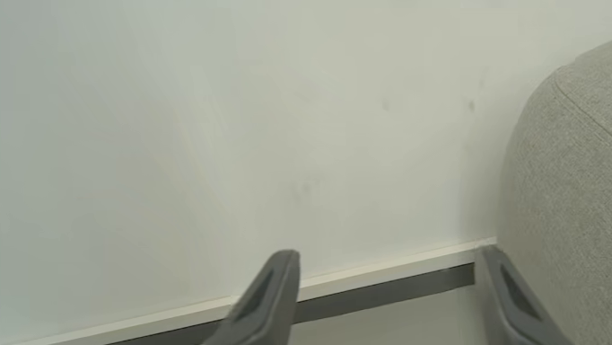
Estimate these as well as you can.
Seen from the camera, of the pale wall at [99, 72] and the spot at [579, 208] the further one is the pale wall at [99, 72].
The camera is separated from the spot at [138, 260] by 21.8 in.
Of the spot at [423, 34] and the spot at [386, 300], the shallower in depth is the spot at [423, 34].
Along the camera's viewing axis, the spot at [109, 101] is 18.4 in out.
The distance from the camera to the spot at [337, 39] is 16.5 in.
Relative to the camera, the spot at [230, 186] sits at a depth of 19.6 in.
